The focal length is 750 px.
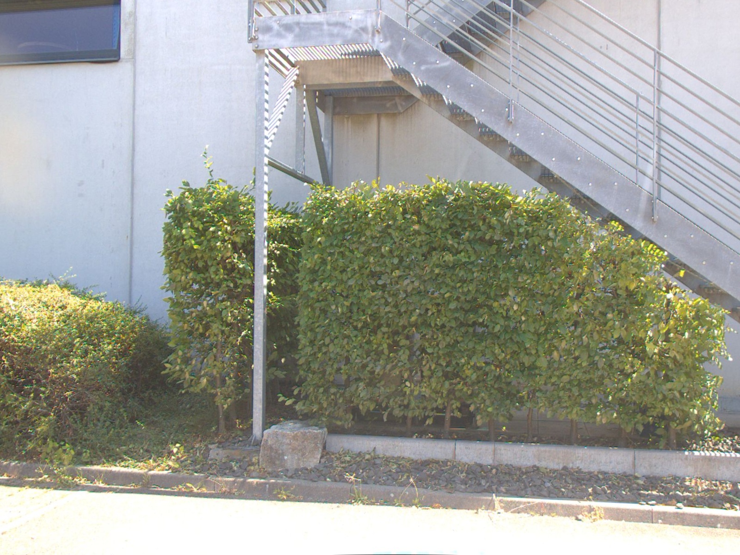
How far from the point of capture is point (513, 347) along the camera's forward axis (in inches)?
213

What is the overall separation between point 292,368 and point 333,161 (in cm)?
215

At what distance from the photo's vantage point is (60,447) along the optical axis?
18.8ft

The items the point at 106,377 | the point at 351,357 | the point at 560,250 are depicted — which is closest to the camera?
the point at 560,250

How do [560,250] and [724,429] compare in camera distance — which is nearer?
[560,250]

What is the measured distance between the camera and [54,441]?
581cm

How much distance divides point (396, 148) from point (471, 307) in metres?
2.93

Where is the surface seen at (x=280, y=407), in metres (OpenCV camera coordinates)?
(-0.82, 1.15, 6.98)

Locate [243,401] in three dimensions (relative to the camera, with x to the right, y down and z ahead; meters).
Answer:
(-1.12, 1.05, 6.66)

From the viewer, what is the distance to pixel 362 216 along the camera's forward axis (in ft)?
18.7

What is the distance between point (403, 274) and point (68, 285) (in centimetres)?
366

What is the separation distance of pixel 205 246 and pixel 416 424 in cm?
215

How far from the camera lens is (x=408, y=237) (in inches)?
218

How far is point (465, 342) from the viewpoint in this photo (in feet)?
18.0

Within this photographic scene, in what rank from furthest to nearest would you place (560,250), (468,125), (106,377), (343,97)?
(343,97) > (468,125) > (106,377) > (560,250)

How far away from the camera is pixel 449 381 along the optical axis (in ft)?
18.5

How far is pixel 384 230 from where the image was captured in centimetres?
560

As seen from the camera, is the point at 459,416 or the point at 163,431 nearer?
the point at 459,416

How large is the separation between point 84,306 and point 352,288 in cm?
262

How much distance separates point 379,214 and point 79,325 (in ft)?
8.72

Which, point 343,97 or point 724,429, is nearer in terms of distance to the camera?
point 724,429

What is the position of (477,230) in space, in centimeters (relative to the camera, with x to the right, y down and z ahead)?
(79, -33, 549)

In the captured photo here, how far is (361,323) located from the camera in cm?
569
